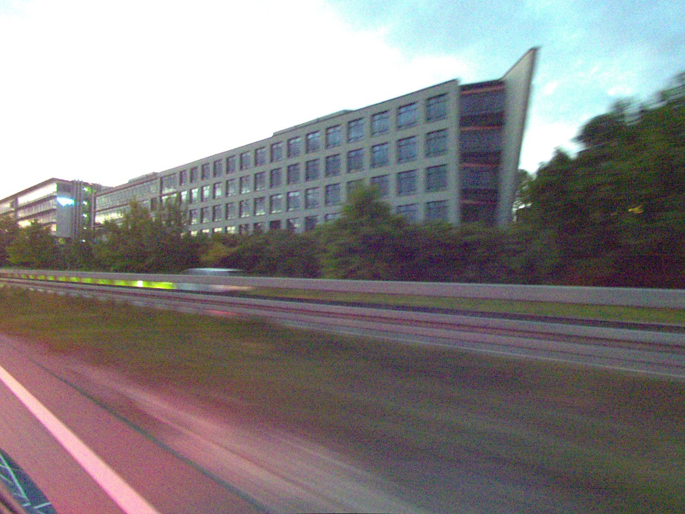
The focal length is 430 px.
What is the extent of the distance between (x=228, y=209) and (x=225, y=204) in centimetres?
73

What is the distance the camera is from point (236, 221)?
62324 millimetres

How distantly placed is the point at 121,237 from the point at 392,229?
40131 millimetres

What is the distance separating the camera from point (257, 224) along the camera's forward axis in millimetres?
59242

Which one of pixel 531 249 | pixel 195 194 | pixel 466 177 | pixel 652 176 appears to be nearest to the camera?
pixel 652 176

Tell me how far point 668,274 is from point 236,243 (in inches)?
1591

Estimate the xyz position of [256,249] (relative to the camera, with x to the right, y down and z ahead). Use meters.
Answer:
(-9.01, -0.81, 45.05)

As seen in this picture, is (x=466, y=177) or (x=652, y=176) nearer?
(x=652, y=176)

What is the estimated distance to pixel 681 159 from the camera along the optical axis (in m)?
18.9

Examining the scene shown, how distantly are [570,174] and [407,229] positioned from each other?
37.5ft

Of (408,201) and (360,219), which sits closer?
(360,219)

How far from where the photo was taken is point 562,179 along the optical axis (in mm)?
26002

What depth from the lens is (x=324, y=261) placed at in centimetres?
3165

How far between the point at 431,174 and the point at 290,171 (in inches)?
803

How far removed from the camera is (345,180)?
1930 inches

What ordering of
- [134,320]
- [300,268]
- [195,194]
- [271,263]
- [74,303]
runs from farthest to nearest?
[195,194], [271,263], [300,268], [74,303], [134,320]

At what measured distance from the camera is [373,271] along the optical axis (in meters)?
30.1

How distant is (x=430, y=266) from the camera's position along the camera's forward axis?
3098 cm

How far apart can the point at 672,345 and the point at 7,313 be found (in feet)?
52.1

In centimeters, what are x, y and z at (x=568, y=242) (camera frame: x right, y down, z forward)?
(1465, -94, 2758)

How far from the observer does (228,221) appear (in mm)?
64065

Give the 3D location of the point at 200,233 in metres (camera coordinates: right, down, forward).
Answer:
(-20.01, -3.29, 60.35)

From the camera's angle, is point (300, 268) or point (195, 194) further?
point (195, 194)
